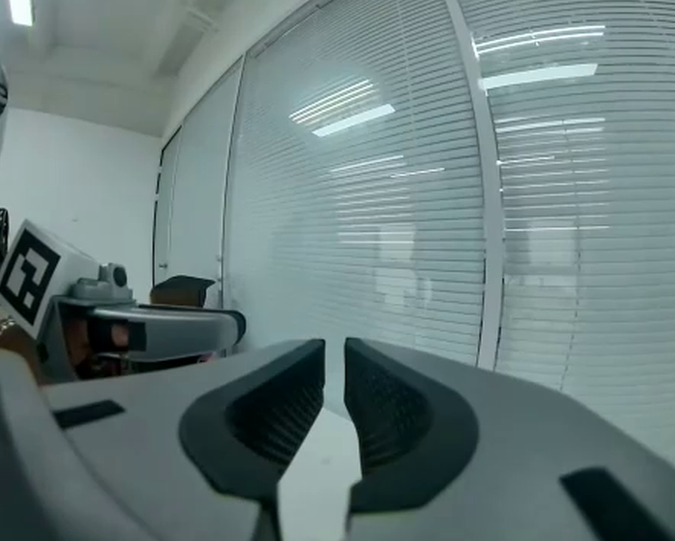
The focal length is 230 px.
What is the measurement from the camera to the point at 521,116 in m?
0.315

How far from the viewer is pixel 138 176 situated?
203.9 cm

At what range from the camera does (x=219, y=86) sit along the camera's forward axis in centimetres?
112.3

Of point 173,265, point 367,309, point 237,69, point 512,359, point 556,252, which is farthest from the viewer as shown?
point 173,265

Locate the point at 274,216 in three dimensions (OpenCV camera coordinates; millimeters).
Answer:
(-227, -189, 787)

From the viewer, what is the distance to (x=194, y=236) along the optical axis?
127.4 centimetres

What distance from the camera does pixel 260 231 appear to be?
84.2 centimetres

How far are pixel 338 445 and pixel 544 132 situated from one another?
2.771 feet

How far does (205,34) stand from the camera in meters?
1.464

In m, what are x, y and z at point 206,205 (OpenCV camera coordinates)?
(-0.728, -0.340, 1.147)

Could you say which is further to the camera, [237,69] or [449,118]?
[237,69]

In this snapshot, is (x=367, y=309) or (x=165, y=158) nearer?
(x=367, y=309)

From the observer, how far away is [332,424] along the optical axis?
623mm

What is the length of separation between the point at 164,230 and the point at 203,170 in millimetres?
1099

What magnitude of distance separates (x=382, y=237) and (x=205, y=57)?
2.326 m

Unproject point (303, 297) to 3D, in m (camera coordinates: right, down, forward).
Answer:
(-0.107, 0.085, 0.724)

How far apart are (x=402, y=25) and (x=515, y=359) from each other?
0.885 metres

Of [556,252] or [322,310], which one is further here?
[322,310]

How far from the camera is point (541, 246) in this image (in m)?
0.339

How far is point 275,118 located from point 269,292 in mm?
670

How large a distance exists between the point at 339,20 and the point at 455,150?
27.34 inches

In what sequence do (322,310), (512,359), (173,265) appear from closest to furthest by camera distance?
(512,359) → (322,310) → (173,265)

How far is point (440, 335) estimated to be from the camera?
479 millimetres
